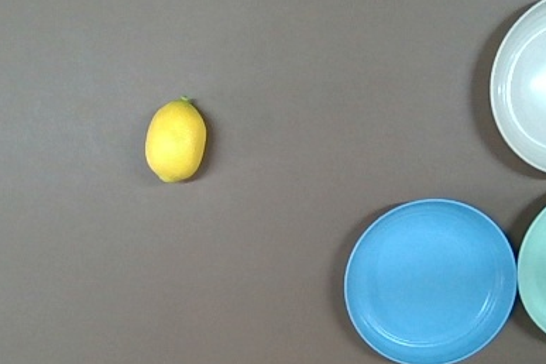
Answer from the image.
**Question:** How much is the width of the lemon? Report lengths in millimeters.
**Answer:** 60 mm

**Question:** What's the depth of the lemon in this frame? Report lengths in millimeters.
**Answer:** 565 mm

